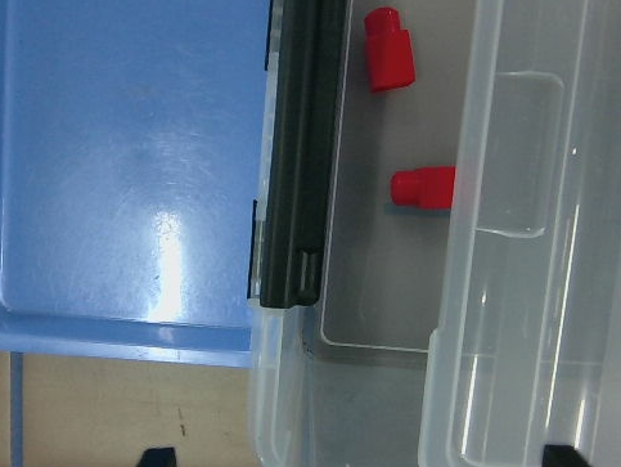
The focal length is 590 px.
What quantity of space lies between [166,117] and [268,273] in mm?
213

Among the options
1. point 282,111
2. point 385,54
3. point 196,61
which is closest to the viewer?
point 282,111

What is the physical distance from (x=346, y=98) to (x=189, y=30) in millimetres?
131

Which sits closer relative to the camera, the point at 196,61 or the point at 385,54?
the point at 385,54

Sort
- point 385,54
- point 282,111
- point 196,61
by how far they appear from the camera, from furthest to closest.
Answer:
point 196,61
point 385,54
point 282,111

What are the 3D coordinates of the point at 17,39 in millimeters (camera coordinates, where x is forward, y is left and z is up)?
(457, 224, 148)

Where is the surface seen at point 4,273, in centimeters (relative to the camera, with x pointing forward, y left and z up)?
(47.7, 24.4, -3.2)

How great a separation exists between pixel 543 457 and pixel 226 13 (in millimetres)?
404

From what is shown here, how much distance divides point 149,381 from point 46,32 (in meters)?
0.285

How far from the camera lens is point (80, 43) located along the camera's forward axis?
0.458m

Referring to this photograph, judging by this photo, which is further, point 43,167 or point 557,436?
point 43,167

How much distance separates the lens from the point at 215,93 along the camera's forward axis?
1.525 ft

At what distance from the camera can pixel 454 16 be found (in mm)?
462

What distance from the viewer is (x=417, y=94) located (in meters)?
0.469

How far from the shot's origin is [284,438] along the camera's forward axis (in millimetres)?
335

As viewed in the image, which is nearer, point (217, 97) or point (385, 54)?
point (385, 54)

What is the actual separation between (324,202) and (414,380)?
0.739 feet

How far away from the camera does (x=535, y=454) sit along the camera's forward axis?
311 mm

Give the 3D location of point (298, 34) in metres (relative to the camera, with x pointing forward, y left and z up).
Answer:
(0.297, 0.006, 0.099)

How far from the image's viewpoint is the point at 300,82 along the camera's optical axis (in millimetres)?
300

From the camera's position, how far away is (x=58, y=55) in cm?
45.9

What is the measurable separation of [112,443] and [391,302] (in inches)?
10.20

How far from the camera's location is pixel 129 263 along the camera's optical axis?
0.478 meters
